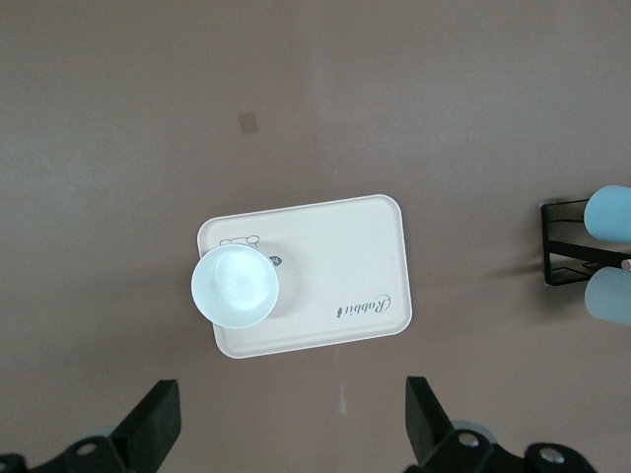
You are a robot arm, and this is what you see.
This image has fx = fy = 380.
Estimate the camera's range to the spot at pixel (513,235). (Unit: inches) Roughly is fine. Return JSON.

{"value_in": 24}

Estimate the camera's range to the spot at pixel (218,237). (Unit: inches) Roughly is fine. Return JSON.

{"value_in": 23}

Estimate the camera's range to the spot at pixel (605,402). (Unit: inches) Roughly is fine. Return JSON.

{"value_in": 25}

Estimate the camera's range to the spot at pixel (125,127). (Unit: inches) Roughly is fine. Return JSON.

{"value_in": 22}

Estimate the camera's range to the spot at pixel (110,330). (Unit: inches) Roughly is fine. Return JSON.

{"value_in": 23}

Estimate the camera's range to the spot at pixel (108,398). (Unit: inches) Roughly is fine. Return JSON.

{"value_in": 23}

